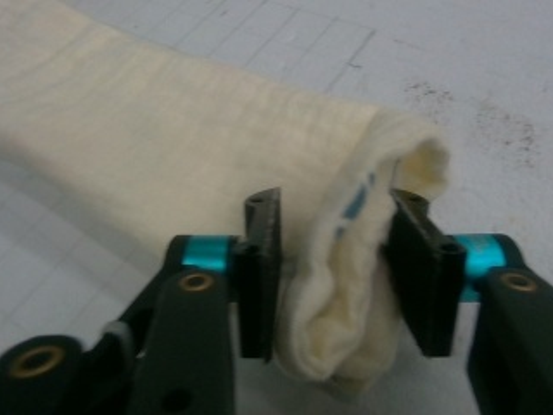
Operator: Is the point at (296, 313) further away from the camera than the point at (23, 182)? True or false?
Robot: False
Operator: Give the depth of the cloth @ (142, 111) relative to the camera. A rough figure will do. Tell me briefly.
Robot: Seen from the camera, the cloth @ (142, 111) lies at a depth of 15 cm.
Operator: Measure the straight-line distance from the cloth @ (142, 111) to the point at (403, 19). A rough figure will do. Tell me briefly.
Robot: Straight-line distance, the cloth @ (142, 111) to the point at (403, 19): 12 cm.
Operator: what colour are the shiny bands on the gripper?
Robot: teal blue
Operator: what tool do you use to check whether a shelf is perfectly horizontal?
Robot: a spirit level
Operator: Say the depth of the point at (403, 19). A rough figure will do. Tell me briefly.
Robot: The estimated depth of the point at (403, 19) from the camera is 16 cm.
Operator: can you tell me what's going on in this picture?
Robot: a black two-fingered gripper is around a bunched-up end of a cream cloth lying on a pale surface.
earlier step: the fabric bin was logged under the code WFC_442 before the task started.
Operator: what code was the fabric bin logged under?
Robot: the fabric bin was logged under WFC_442.
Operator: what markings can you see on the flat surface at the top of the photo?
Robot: it has thin dark grid lines and some dark speckled smudges.
